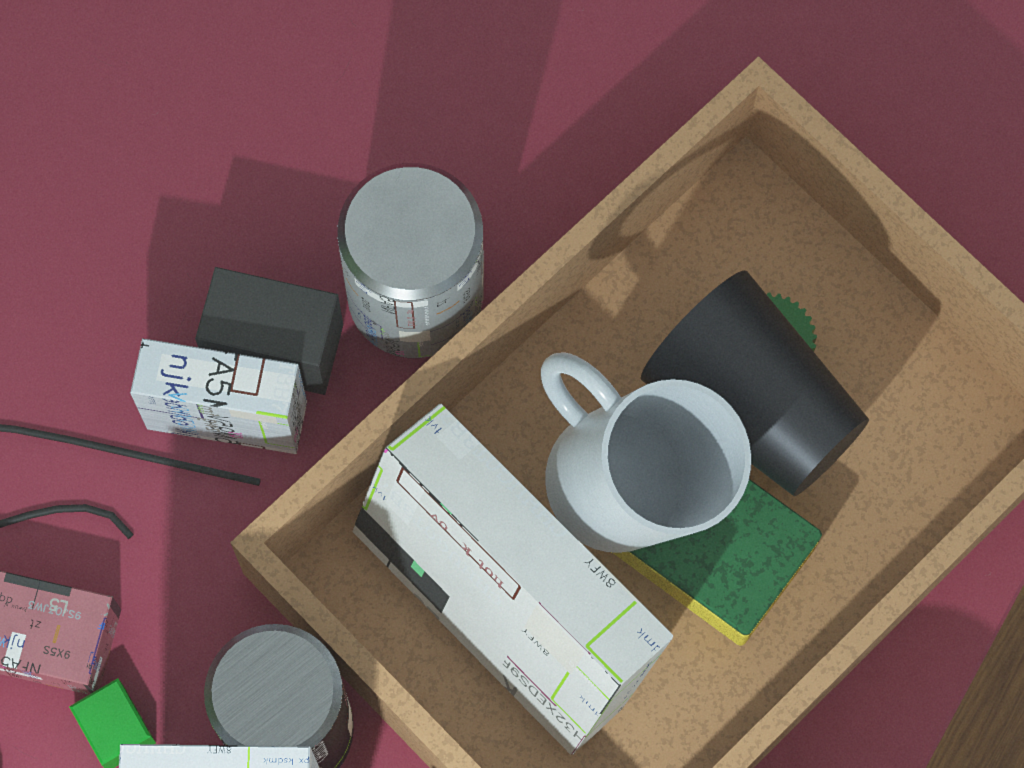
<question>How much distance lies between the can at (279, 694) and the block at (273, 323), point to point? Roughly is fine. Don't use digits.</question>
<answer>twenty-two centimetres</answer>
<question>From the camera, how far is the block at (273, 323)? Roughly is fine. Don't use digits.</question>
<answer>one hundred thirty-nine centimetres</answer>
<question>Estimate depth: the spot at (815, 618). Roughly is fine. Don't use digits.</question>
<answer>one hundred forty centimetres</answer>
